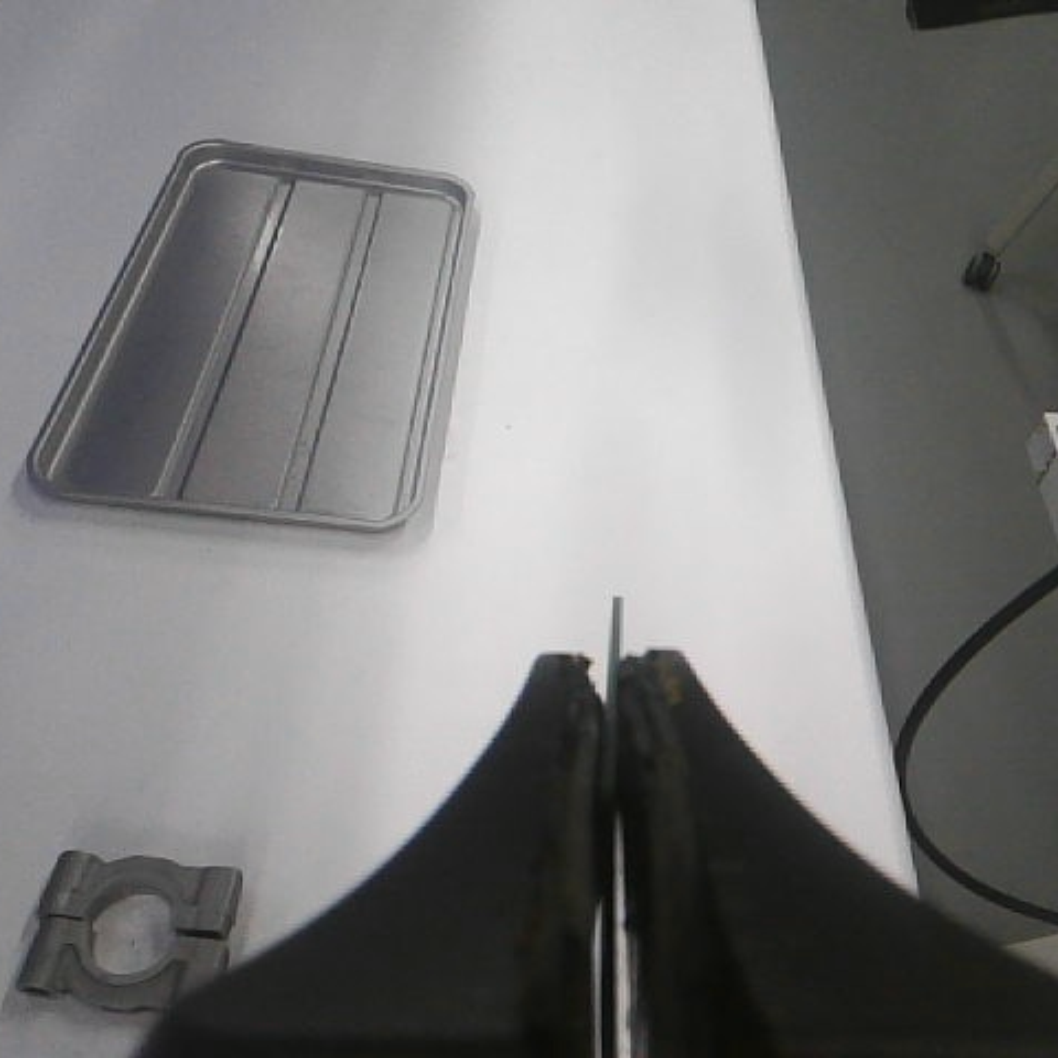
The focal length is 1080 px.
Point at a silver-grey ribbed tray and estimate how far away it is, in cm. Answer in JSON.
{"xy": [265, 364], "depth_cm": 47.2}
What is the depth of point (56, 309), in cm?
47.8
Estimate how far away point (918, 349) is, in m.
2.001
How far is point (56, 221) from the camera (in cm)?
51.7
